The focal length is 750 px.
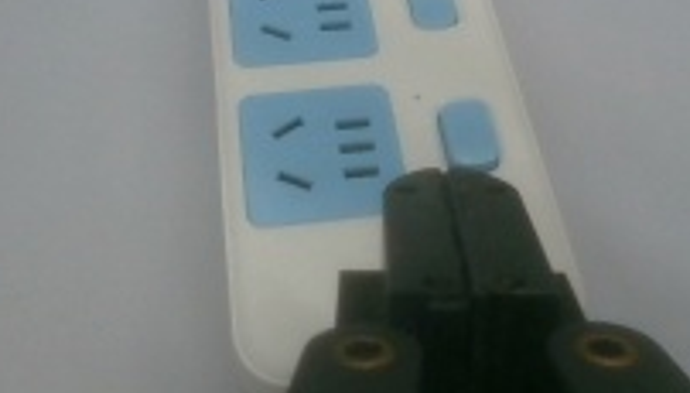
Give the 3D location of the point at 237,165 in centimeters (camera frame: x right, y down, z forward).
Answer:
(-2.3, -0.7, 16.0)

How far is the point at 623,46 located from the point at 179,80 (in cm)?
13.1

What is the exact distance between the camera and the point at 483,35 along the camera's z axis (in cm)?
18.1

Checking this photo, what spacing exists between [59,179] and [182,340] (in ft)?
0.18

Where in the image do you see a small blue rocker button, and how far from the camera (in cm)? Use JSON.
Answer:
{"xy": [469, 134], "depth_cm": 16.4}

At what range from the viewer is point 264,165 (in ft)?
0.53

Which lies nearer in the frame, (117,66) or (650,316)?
(650,316)

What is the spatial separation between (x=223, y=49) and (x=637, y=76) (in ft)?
0.40

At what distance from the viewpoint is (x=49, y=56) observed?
21.1cm

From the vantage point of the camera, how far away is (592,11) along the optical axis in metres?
0.23

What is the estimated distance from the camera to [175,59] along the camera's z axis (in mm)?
212

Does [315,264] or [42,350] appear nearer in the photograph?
[315,264]

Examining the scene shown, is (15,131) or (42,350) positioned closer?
(42,350)

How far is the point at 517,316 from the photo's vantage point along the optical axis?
0.268 ft

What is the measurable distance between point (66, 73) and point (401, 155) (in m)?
0.10

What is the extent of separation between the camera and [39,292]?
0.18 meters

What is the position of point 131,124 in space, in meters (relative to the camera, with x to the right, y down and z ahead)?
(-0.057, -0.019, 0.201)

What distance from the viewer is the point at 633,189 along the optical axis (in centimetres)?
19.5
